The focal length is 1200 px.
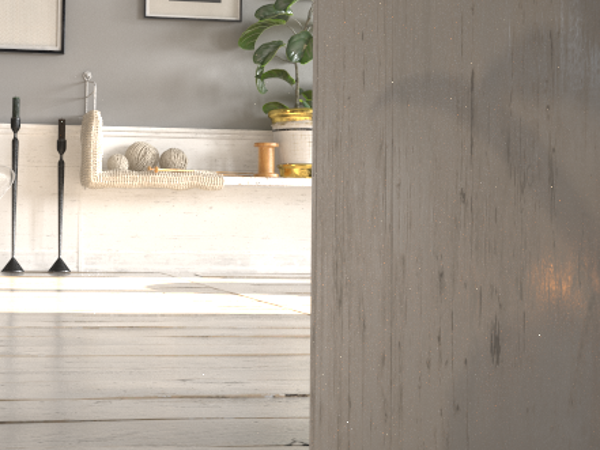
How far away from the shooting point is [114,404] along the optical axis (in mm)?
1466

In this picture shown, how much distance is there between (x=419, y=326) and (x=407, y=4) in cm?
20

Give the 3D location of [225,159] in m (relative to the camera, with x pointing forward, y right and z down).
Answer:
(5.03, -0.31, -0.27)

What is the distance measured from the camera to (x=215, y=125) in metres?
5.01

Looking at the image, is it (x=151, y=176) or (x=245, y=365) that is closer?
(x=245, y=365)

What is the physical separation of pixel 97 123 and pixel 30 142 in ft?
1.30

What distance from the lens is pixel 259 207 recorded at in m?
5.07

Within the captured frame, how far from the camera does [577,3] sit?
55 cm

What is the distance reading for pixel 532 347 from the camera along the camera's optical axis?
59 cm

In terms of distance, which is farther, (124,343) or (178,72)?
(178,72)

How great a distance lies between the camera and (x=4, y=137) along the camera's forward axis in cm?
476

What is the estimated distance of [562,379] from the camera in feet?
1.86

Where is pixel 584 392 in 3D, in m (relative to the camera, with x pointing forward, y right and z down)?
(0.55, 0.12, 0.07)

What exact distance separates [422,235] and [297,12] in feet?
14.7

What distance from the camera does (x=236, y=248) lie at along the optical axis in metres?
5.04

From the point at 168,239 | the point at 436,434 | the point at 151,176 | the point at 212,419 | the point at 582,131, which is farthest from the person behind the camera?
the point at 168,239

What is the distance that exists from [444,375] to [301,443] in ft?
1.92

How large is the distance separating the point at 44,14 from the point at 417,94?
4.27 meters

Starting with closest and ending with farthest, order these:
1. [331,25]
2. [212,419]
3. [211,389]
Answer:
[331,25] < [212,419] < [211,389]

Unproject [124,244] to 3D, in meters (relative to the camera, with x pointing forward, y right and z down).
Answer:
(4.91, -0.72, 0.08)

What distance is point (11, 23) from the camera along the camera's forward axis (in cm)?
474

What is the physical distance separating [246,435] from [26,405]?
1.01 ft
